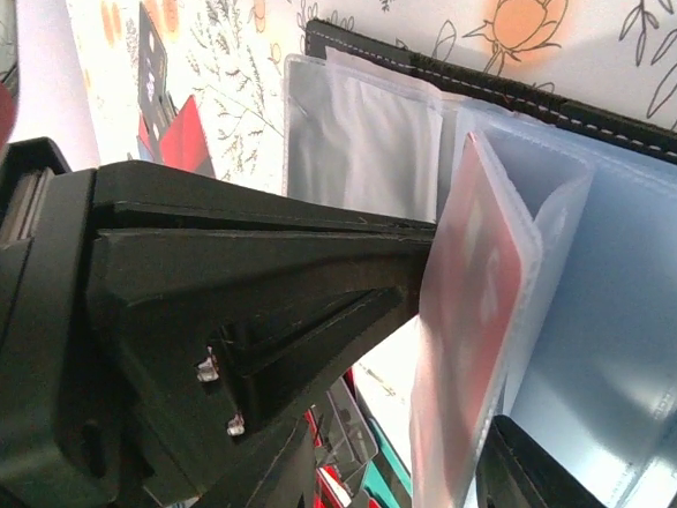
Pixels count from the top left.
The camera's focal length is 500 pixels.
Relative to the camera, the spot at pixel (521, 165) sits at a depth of 10 cm.
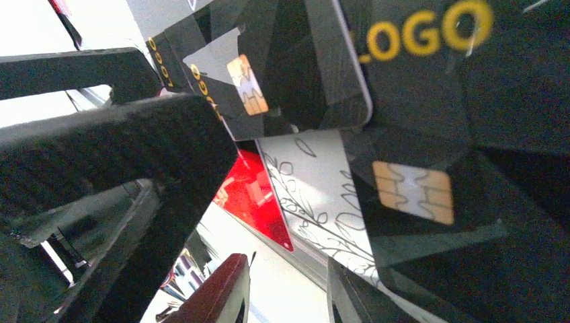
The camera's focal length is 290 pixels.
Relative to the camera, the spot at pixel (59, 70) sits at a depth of 8 cm.
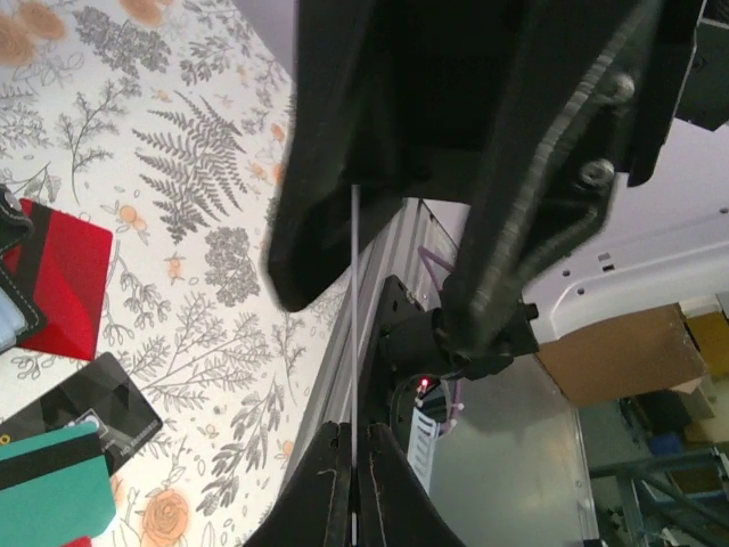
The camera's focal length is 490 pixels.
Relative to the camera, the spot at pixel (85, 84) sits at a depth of 33 cm.
